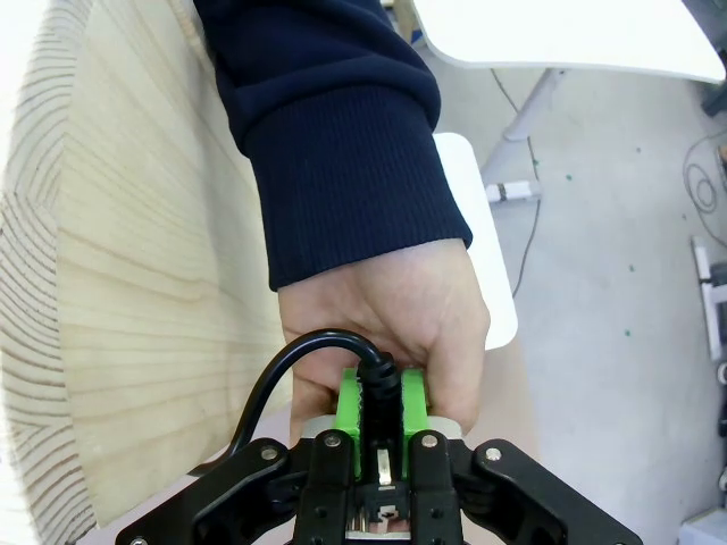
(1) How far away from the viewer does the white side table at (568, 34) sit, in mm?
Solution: 463 millimetres.
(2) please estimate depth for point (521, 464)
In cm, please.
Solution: 8.8 centimetres.
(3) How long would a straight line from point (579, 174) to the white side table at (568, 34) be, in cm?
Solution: 105.6 centimetres.
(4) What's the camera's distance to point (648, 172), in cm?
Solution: 140.3 centimetres.
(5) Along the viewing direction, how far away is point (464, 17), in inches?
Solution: 18.1 inches.
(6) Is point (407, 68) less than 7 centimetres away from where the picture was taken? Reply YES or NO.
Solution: NO.
